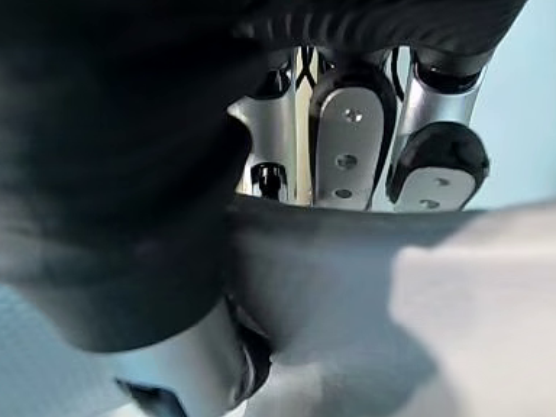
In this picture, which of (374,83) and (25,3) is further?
(374,83)

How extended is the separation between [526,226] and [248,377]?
2.90 inches

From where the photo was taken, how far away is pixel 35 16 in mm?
38

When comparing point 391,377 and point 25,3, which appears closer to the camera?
point 25,3

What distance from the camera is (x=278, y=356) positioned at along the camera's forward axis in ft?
0.335

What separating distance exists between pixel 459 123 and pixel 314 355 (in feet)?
0.224

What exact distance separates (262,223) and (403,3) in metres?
0.049

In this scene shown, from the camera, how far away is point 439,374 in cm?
9.7

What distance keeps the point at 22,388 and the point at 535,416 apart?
0.095 meters

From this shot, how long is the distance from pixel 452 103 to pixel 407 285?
0.046 m

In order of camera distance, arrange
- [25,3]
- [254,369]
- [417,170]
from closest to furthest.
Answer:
1. [25,3]
2. [254,369]
3. [417,170]

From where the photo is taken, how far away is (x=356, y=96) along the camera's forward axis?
100 millimetres

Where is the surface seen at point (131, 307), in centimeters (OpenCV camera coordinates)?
(-2.0, 1.4, 6.2)

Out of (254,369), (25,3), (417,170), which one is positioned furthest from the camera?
(417,170)

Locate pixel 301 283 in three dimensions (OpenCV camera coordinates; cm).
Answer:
(0.5, 1.6, 9.5)

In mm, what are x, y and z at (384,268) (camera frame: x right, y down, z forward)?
(24, 14, 98)

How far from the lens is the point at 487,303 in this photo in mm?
99

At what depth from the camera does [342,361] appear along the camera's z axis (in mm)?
102

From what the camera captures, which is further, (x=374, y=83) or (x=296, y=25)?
(x=374, y=83)

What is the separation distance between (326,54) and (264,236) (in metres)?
0.042

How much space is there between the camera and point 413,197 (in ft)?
0.396

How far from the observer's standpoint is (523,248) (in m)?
0.100

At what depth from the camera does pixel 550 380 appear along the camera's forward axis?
0.298 feet
